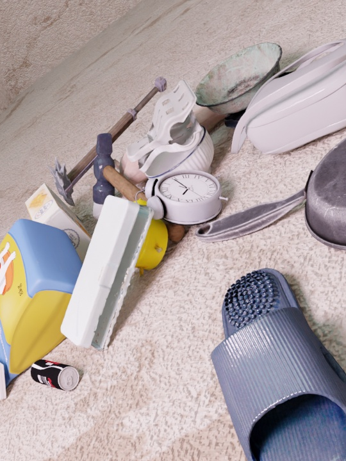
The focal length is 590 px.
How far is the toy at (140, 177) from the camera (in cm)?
107.6
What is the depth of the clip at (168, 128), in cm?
91.3
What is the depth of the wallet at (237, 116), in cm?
95.0
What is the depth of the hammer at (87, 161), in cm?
111.8
